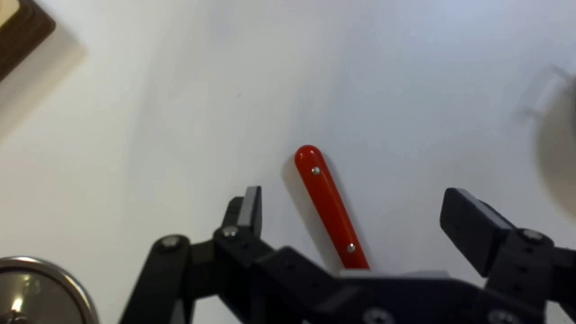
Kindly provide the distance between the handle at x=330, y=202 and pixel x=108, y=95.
15.3cm.

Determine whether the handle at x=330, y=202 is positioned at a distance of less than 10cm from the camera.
No.

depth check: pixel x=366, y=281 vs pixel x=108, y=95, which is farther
Pixel x=108, y=95.

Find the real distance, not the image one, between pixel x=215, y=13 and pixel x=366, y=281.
18.5cm.

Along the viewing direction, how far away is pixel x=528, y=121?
21.2cm.

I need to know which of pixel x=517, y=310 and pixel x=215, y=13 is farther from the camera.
Pixel x=215, y=13.

